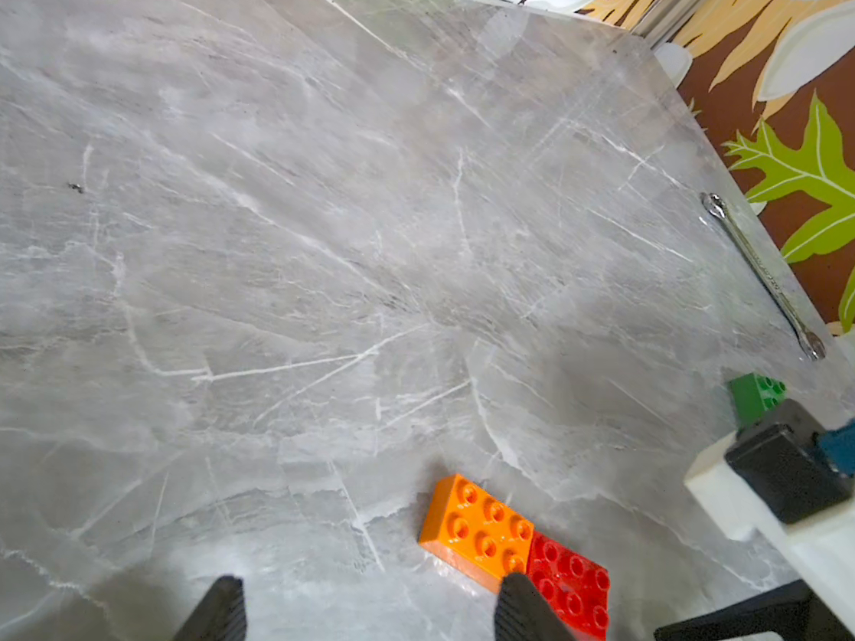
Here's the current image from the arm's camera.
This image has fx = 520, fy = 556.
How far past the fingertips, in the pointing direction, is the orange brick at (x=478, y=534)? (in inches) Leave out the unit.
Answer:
4.3
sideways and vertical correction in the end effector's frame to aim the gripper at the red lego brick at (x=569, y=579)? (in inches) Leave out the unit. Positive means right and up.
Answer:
(3.8, -5.3)
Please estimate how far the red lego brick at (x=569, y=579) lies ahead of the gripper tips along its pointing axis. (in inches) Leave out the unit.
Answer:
4.2
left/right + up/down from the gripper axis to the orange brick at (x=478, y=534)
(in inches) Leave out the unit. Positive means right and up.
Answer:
(2.0, -4.2)
